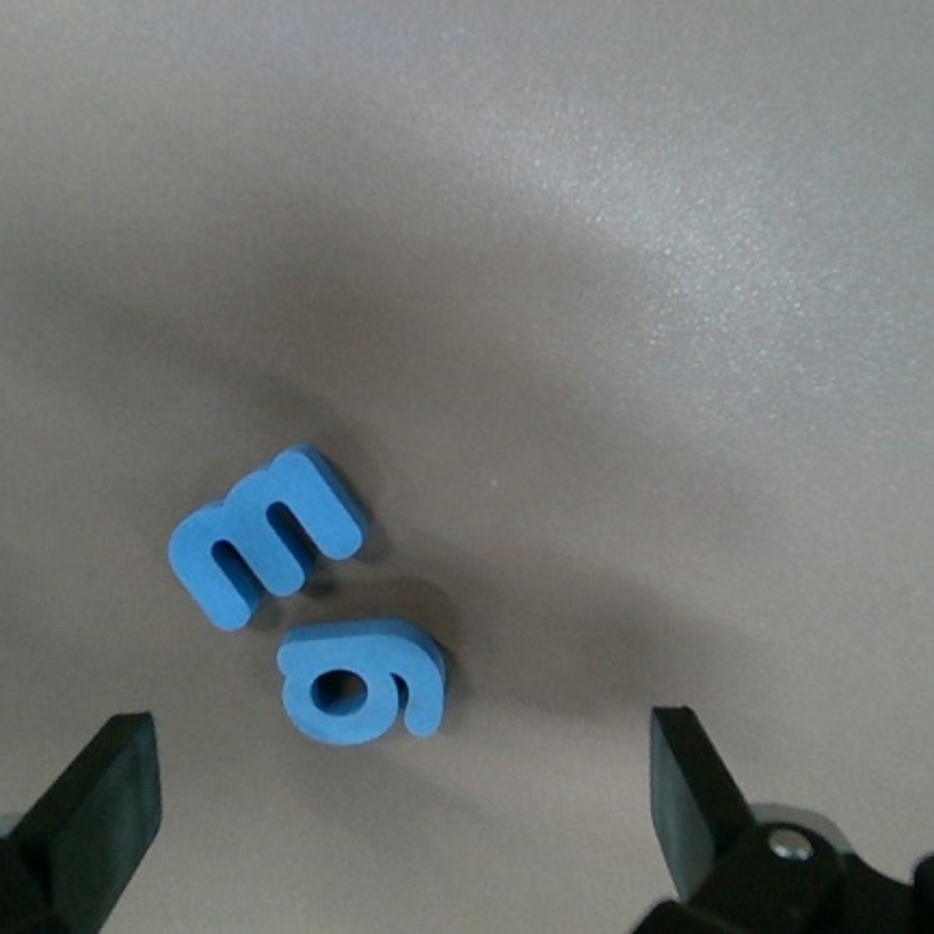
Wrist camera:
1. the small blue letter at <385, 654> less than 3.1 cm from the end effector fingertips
yes
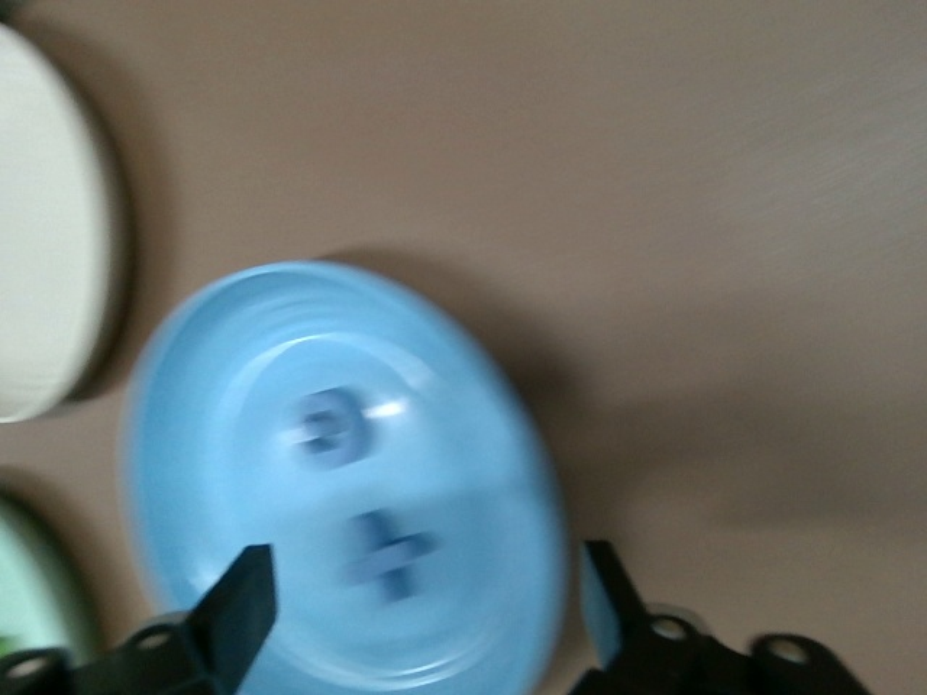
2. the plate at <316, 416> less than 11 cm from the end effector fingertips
yes
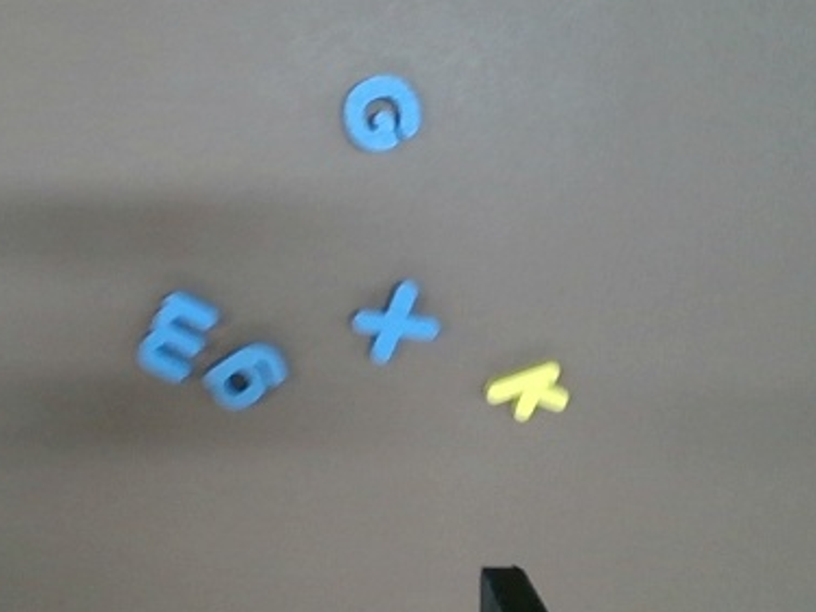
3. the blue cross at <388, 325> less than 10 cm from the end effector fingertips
no
